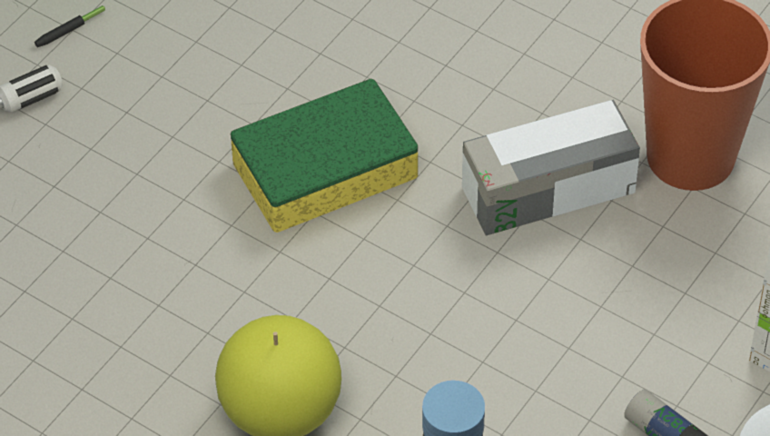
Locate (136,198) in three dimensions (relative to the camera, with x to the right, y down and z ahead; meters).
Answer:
(-0.157, -0.012, 1.555)

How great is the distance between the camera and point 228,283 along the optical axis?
1.51 meters

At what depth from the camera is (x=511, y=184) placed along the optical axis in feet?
4.93

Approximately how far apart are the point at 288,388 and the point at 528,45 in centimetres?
35.3

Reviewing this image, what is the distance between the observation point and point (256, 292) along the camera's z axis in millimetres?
1508

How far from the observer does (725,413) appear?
1.45 meters

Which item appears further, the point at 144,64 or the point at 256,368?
the point at 144,64

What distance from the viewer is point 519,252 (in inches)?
60.06

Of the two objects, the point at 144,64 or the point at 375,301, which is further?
the point at 144,64

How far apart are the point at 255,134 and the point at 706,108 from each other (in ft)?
0.93

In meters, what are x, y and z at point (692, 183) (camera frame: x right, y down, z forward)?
(0.193, -0.021, 1.548)

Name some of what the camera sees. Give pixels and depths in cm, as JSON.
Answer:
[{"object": "box", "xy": [549, 167], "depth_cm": 150.8}, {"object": "plug", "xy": [66, 27], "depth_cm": 163.8}]

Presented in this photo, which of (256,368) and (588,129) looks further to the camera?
(588,129)

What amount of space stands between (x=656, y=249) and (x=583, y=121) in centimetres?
9.1

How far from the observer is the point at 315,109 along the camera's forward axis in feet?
5.11

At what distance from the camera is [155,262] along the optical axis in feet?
5.00

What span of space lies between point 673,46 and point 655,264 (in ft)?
0.45

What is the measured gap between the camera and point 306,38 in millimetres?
1639
